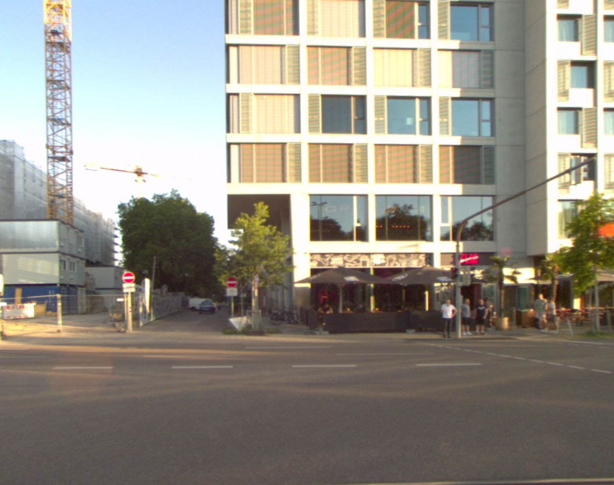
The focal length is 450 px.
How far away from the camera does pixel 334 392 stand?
8.10m

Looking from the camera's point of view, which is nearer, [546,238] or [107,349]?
[107,349]

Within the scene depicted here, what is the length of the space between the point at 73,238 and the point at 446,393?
137ft

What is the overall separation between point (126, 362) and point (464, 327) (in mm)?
16183

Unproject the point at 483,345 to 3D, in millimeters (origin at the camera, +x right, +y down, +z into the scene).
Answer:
(6805, 4102, 18179)

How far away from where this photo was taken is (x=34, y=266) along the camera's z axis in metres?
37.1

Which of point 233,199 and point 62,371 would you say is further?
point 233,199

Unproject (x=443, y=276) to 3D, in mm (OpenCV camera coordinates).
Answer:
(7107, 1901, 25085)

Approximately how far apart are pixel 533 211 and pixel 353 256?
11.7 m

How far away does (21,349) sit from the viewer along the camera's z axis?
54.5 ft

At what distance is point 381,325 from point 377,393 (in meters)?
15.2

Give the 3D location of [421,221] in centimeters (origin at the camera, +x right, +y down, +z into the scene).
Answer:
(1866, -316, 7984)

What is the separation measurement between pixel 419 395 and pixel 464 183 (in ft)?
82.5

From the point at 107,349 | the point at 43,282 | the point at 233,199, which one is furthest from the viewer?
the point at 43,282

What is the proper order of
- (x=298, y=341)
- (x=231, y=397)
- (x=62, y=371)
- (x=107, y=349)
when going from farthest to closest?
(x=298, y=341) > (x=107, y=349) > (x=62, y=371) > (x=231, y=397)

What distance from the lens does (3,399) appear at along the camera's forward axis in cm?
730

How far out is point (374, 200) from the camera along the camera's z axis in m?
29.7

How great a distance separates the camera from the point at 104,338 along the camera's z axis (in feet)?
68.6

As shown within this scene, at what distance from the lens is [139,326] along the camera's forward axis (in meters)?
26.1

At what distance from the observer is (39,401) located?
718cm

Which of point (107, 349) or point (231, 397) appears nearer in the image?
point (231, 397)

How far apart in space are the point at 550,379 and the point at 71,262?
41029mm

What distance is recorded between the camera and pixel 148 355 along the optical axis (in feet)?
48.0
